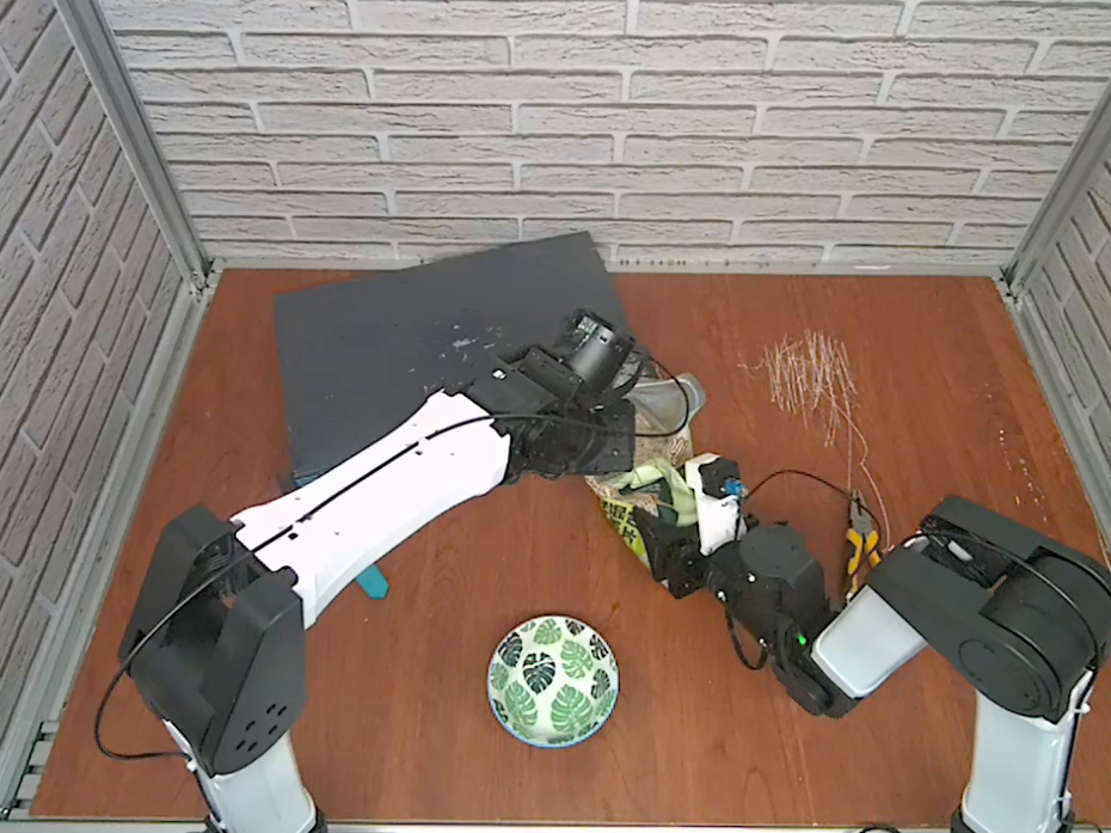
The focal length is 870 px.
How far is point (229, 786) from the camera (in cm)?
53.1
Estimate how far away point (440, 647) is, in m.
0.893
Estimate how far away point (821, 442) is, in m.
1.052
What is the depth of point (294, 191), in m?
1.174
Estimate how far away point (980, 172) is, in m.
1.153
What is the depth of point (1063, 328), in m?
1.174
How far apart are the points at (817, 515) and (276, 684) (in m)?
0.691
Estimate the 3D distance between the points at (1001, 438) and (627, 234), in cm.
55.0
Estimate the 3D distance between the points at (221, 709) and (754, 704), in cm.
56.8
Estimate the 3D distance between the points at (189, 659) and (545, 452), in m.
0.262
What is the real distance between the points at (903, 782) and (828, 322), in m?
0.576
